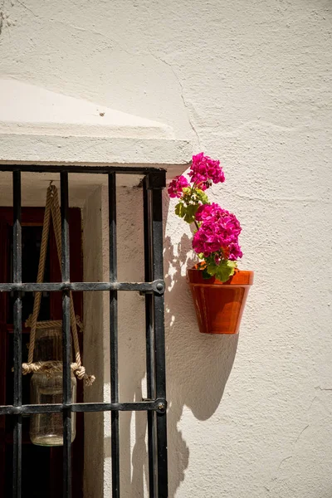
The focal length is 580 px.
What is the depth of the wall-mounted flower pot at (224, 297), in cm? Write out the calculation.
Endpoints: (236, 270), (236, 334)
True size ≈ 23.0 cm
Apparent size = 334 − 270 = 64 px
Distance from the camera = focal length × true size / apparent size = 580 × 23.0 / 64 = 208.4 cm
